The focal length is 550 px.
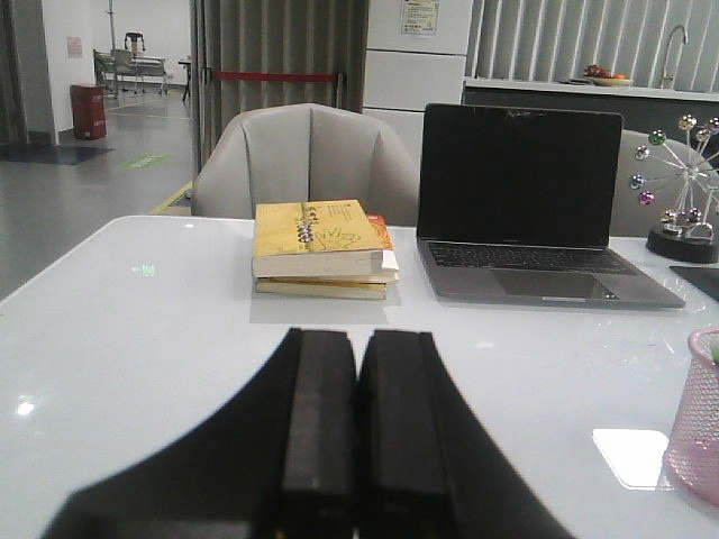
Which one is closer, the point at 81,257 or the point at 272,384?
the point at 272,384

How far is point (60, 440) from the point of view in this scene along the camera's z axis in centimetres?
39.3

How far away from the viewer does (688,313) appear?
0.663m

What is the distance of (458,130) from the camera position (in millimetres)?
826

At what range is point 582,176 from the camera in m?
0.845

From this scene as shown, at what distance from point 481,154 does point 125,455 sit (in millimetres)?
633

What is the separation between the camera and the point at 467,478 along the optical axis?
0.073 m

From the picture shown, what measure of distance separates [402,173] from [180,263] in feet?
1.753

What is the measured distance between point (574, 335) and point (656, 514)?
251 millimetres

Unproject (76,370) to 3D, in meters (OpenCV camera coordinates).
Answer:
(-0.245, 0.108, 0.479)

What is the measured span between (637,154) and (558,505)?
690mm

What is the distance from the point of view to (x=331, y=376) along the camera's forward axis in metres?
0.099

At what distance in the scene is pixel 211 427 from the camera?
8.0 centimetres

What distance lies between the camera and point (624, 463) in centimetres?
40.2

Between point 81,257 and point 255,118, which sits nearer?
point 81,257

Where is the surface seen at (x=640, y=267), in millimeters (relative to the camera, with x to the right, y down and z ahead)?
(412, 34, 815)

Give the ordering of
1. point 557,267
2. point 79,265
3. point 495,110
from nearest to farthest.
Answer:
point 79,265 < point 557,267 < point 495,110

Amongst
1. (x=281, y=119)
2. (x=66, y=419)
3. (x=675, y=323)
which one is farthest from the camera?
(x=281, y=119)

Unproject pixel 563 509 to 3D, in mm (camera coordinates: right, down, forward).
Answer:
(130, 170, 357)

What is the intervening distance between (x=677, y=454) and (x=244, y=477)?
403 mm

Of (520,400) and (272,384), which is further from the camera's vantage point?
(520,400)

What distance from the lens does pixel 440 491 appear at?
70mm

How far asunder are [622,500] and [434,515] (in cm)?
36.8
